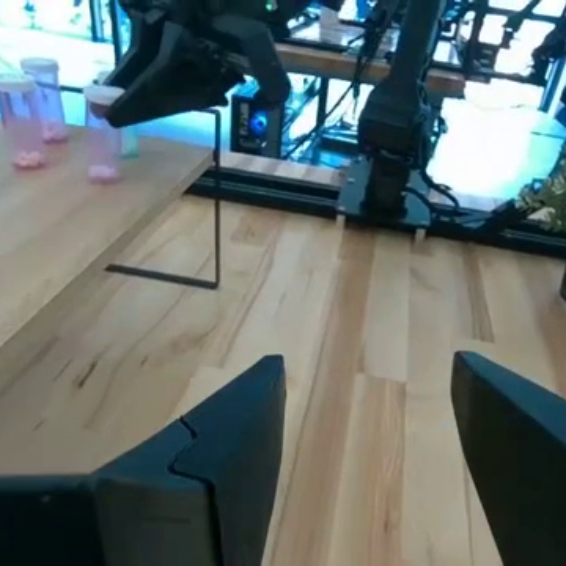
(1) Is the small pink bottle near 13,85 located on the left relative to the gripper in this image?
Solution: yes
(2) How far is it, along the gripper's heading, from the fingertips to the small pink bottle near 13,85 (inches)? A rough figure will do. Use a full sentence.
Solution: The fingertips would come level with the small pink bottle near 13,85 after a forward move of 11 in.
